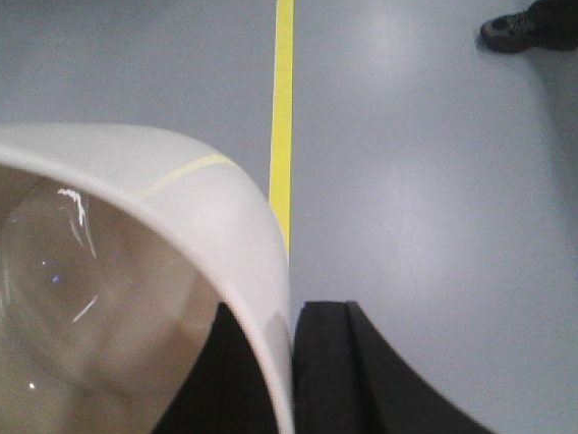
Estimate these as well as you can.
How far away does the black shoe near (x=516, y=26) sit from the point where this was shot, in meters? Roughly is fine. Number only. 1.52
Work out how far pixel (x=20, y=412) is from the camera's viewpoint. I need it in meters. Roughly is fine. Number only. 0.18
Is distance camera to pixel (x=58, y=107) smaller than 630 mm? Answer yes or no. no
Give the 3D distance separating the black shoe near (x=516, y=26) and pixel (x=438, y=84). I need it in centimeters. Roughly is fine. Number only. 29
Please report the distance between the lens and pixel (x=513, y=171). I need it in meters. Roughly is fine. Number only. 1.34
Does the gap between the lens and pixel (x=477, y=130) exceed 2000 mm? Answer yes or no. no
